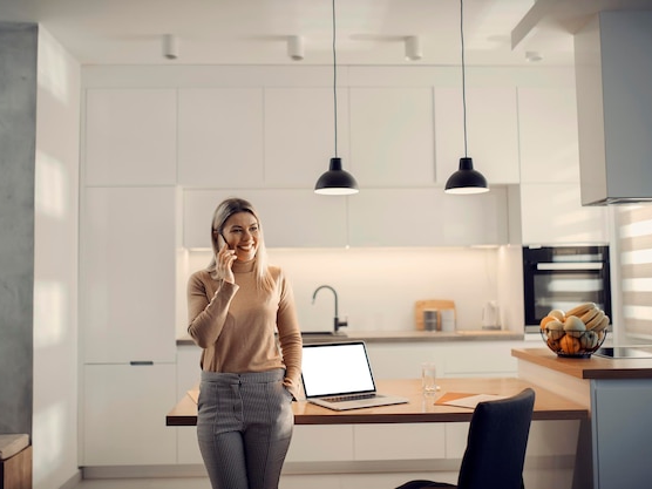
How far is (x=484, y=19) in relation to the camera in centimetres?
396

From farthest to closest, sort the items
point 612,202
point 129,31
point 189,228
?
point 189,228 → point 129,31 → point 612,202

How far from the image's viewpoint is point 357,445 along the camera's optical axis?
4633 mm

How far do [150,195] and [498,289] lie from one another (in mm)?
2647

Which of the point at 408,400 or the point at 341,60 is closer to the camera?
the point at 408,400

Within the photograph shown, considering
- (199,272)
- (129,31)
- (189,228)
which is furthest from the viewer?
(189,228)

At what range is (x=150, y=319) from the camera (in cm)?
463

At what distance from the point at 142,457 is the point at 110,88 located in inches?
98.1

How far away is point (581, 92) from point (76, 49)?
10.0ft

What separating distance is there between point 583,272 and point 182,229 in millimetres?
2786

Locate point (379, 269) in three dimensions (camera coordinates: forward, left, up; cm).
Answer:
(533, -41, -19)

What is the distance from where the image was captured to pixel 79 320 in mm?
4621

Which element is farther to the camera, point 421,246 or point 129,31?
point 421,246

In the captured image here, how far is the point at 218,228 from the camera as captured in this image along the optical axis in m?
2.50

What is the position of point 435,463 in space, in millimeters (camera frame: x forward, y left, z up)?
(4693, -737, -1475)

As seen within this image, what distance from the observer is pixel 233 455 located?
7.61 ft

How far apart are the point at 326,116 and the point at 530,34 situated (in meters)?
1.69

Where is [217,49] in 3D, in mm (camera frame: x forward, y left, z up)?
(4469, 699, 1254)

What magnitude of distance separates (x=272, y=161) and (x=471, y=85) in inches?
59.0

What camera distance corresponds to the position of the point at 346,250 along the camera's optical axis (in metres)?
5.28

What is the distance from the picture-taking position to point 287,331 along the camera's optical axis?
101 inches

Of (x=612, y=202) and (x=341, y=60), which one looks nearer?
(x=612, y=202)

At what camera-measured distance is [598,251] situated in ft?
15.7
